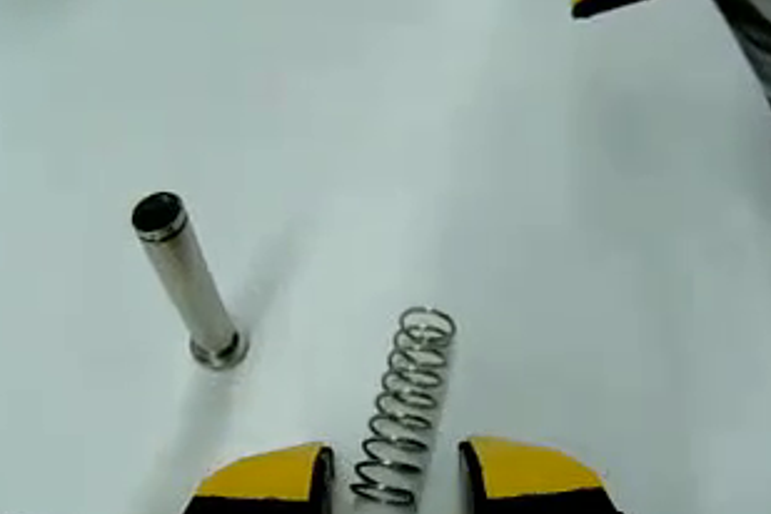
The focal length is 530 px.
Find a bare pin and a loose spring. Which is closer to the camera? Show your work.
Bare pin: pixel (180, 278), depth ≈ 11.2 cm
Loose spring: pixel (407, 397), depth ≈ 13.8 cm
Depths: 11.2 < 13.8
Answer: bare pin
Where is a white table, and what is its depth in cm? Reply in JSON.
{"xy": [567, 91], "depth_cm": 23.9}
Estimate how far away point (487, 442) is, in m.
0.116
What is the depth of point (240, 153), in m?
0.201
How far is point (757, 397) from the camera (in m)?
0.134
